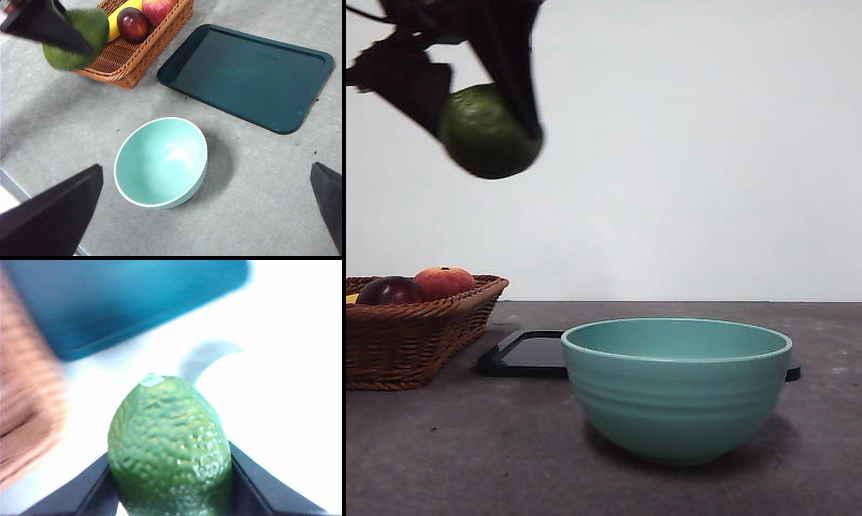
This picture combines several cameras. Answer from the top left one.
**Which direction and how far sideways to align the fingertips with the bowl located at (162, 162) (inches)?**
2.5 in left.

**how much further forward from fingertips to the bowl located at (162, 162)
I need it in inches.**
9.5 in.

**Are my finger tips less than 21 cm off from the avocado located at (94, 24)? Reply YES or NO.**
NO.

